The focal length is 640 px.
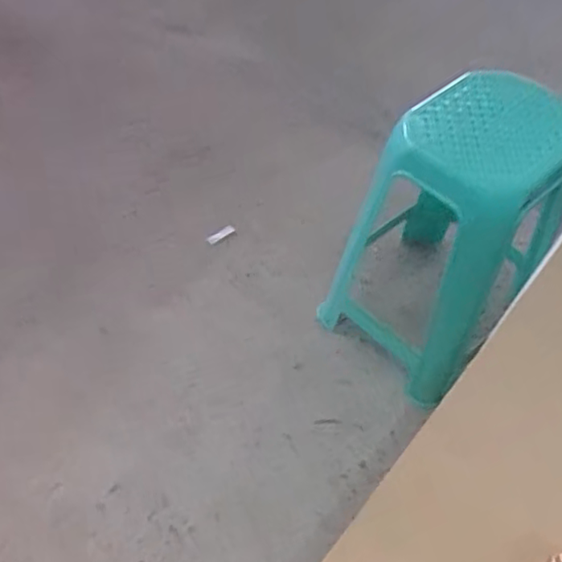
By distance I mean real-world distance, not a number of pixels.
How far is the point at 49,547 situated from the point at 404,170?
3.039 feet

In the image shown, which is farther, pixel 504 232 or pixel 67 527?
pixel 67 527

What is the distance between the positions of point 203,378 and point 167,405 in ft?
0.33

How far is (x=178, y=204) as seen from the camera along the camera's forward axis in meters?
1.53

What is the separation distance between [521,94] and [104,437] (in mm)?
977

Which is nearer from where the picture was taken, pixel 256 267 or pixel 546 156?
pixel 546 156

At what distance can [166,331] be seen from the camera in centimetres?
143.2

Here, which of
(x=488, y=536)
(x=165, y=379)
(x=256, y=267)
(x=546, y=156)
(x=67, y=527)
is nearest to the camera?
(x=488, y=536)

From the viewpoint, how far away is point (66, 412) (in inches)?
50.88

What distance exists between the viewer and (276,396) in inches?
52.99

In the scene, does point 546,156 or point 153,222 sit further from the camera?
point 153,222

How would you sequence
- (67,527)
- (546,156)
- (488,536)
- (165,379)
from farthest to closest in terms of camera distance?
1. (165,379)
2. (67,527)
3. (546,156)
4. (488,536)

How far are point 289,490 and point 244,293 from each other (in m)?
0.46

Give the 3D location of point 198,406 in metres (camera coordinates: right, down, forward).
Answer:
(-0.170, 0.260, 1.321)

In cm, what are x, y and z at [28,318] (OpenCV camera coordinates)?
(-60.8, 9.1, 153.7)

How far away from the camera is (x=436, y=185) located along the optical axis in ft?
3.44

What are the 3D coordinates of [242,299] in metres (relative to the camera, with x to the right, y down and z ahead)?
(-0.089, 0.043, 1.481)

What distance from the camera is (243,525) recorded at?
3.964 ft

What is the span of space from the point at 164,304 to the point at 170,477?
1.336ft

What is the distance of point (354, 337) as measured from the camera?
1.42 m

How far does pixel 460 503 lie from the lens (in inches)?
17.90

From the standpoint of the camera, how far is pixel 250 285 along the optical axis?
1.50 meters

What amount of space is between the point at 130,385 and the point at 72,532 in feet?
1.01
